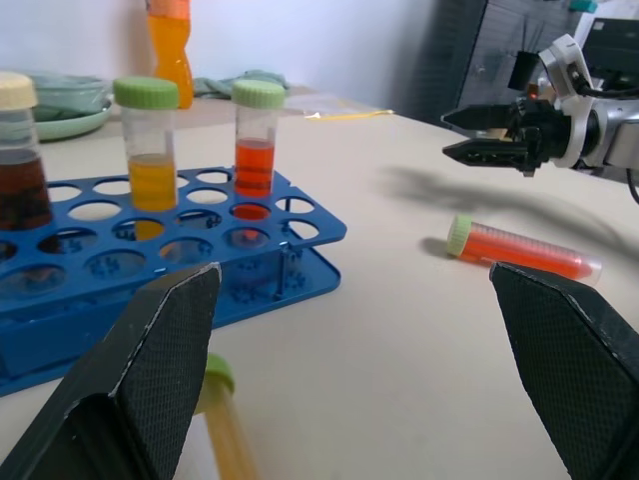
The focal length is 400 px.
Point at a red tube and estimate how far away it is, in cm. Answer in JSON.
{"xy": [519, 251], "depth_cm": 31.5}
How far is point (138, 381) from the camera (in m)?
0.061
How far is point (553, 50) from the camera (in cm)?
36.8
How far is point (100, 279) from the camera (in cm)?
18.4
